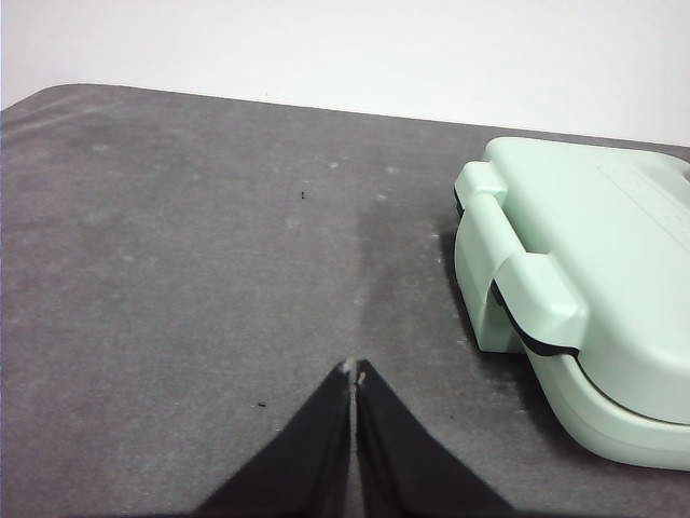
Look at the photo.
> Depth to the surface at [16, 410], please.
9.3 inches.
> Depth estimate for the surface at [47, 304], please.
11.8 inches.
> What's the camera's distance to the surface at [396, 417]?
3.6 inches.
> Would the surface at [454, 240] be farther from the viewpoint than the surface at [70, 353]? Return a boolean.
True
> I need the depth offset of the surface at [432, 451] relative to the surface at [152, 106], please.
-21.6 inches.
